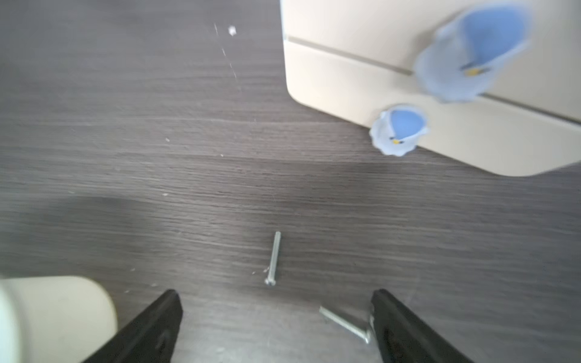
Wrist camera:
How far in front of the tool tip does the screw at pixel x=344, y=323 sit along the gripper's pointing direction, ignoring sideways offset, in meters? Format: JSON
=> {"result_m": 0.016}
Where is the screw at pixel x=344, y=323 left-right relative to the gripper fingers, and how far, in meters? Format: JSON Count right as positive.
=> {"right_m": 0.040}
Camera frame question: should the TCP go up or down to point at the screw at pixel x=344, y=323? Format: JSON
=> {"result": "down"}
